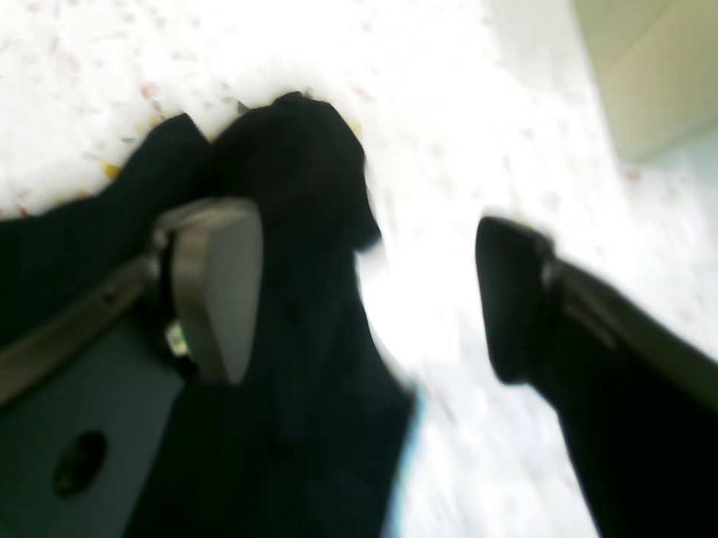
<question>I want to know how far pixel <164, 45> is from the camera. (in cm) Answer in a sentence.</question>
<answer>Seen from the camera, pixel <164, 45> lies at a depth of 29.9cm.</answer>
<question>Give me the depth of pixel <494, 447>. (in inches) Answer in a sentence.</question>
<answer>Pixel <494, 447> lies at roughly 10.3in from the camera.</answer>
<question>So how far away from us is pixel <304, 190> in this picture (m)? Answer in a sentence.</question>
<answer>The distance between the lens and pixel <304, 190> is 0.229m.</answer>
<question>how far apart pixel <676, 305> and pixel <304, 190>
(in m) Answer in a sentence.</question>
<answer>Pixel <304, 190> lies at a distance from pixel <676, 305> of about 0.255m.</answer>
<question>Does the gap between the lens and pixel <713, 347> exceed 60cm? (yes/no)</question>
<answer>no</answer>
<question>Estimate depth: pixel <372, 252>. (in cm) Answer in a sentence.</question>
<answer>The estimated depth of pixel <372, 252> from the camera is 27.6cm.</answer>
